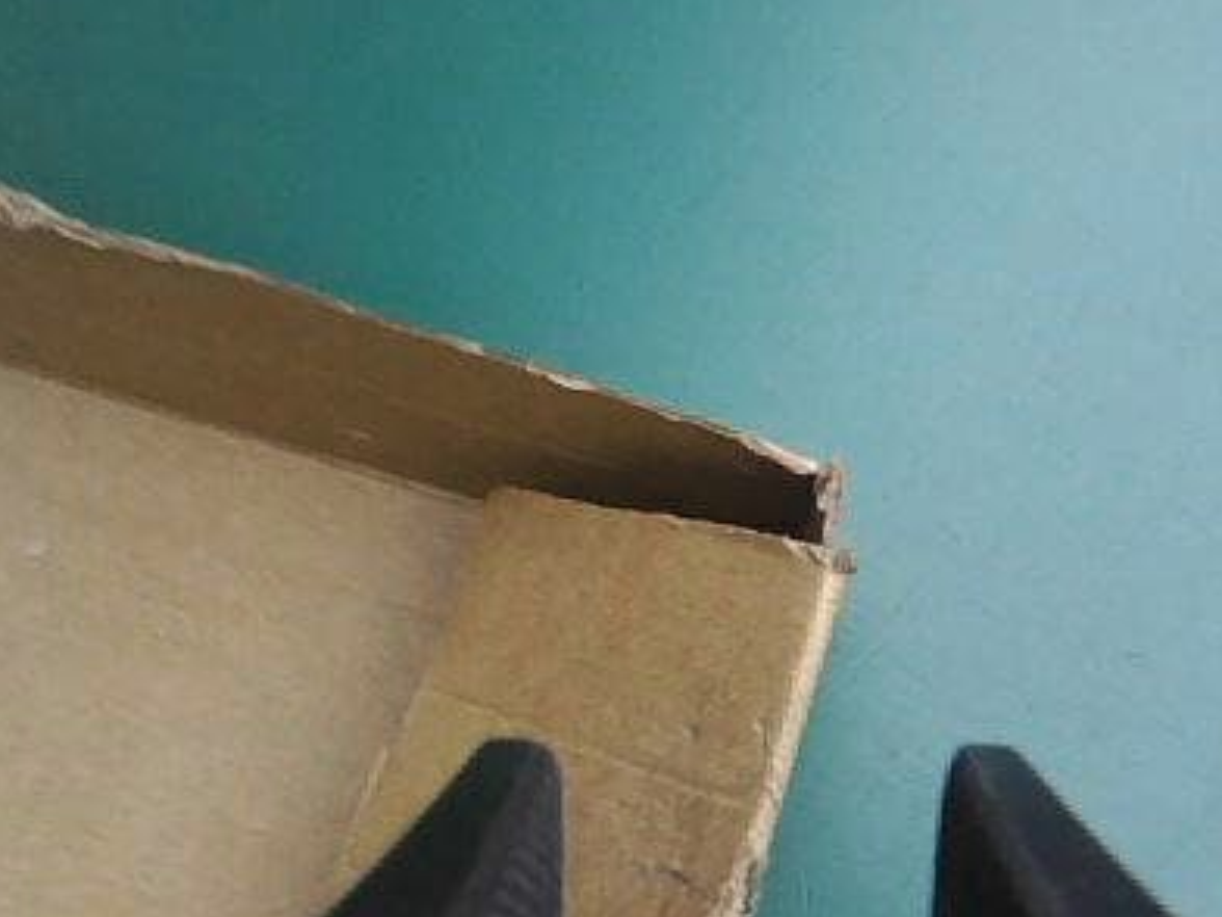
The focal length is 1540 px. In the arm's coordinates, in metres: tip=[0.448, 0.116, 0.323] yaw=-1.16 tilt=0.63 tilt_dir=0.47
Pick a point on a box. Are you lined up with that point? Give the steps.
Box: at (154, 559)
Going straight down, the gripper lands at: (766, 865)
Error right in the image ≈ -0.145 m
Error up in the image ≈ 0.067 m
Image right, in the arm's axes = (cos(yaw), sin(yaw)) = (cos(-1.16), sin(-1.16)) = (0.399, -0.917)
Image up, in the arm's axes = (-sin(yaw), cos(yaw)) = (0.917, 0.399)
Move = error right · image right + error up · image up = -0.145 · (0.399, -0.917) + 0.067 · (0.917, 0.399) = (0.004, 0.160) m
Target = tip + move = (0.448, 0.116) + (0.004, 0.160) = (0.452, 0.276) m
Distance to move = √(0.004² + 0.160²) = 0.160 m
Lined up (within 0.02 m)? 0.160 ≥ 0.02, so no
